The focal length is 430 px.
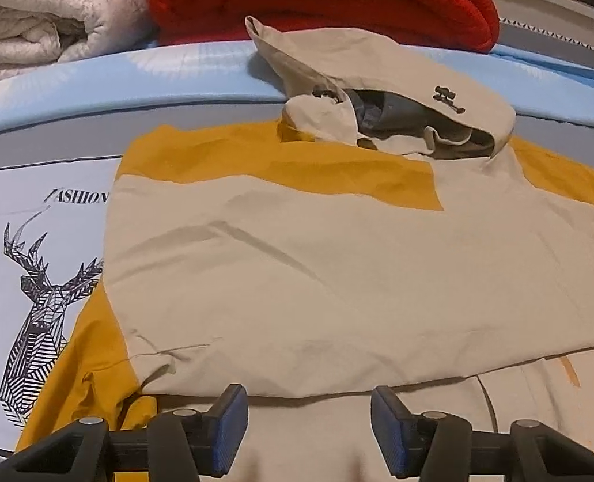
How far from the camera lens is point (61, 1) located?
491 mm

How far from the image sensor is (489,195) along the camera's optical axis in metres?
0.371

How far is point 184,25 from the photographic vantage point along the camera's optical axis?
0.593m

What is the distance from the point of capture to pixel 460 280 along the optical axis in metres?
0.295

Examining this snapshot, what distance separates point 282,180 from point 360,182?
62mm

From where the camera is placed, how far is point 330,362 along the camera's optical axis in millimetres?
242

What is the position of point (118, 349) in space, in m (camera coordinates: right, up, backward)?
(-0.103, -0.060, -0.228)

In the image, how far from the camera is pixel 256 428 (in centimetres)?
21.3

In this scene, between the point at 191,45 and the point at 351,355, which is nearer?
the point at 351,355

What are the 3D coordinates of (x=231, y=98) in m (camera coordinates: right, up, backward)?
(-0.082, 0.181, -0.518)

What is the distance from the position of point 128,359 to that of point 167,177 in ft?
0.557

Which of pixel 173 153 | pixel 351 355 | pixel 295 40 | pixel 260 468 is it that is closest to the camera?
pixel 260 468

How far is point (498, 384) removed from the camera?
9.36 inches

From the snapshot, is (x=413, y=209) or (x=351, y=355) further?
(x=413, y=209)

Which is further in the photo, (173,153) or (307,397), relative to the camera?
(173,153)

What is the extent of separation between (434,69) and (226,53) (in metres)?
0.280

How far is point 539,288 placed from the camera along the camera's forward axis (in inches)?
11.75

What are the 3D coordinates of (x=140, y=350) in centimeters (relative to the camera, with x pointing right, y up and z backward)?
(-9.0, -6.1, -22.9)

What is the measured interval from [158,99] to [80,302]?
12.18 inches

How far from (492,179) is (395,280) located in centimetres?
18.1

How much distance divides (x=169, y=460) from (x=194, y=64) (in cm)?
55.7

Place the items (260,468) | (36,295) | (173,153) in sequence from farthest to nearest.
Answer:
1. (173,153)
2. (36,295)
3. (260,468)

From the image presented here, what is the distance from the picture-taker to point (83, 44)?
548mm
